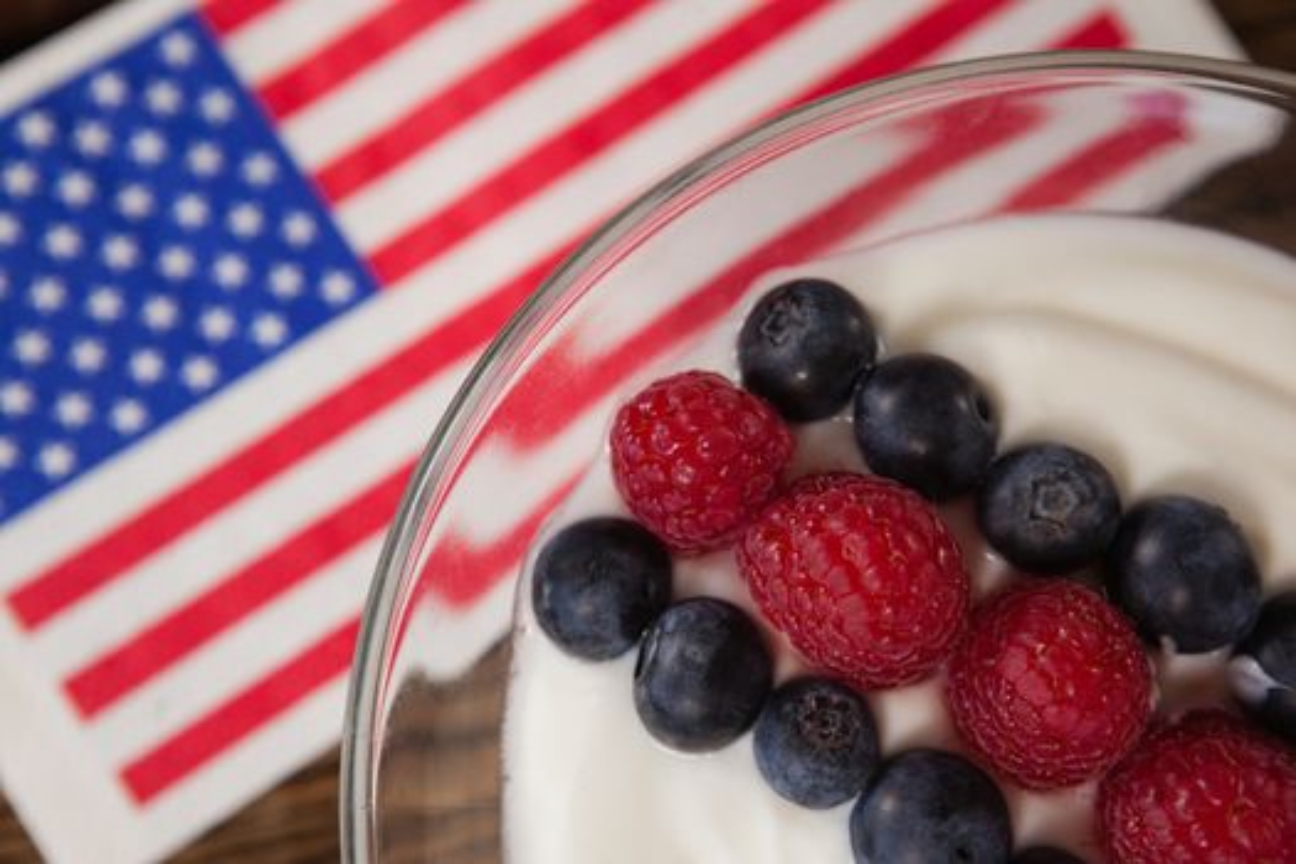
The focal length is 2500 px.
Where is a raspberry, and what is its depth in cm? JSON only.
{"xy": [857, 578], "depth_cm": 22.3}
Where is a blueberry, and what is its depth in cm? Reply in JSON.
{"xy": [1183, 573], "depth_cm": 22.9}
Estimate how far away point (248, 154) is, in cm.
28.1
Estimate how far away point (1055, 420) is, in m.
0.242
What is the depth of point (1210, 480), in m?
0.240
